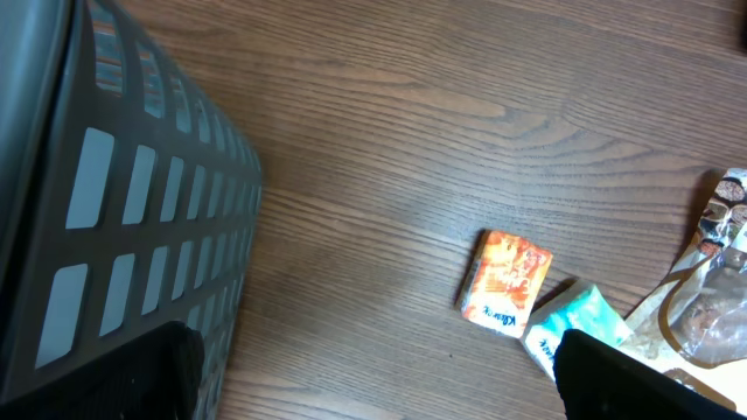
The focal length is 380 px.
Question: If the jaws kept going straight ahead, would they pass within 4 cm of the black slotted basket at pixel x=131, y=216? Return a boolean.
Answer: false

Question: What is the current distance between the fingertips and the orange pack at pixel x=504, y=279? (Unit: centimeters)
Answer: 23.5 cm

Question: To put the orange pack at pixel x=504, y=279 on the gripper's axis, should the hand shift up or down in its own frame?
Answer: down

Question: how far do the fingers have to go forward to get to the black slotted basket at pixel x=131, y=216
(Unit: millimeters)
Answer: 39 mm

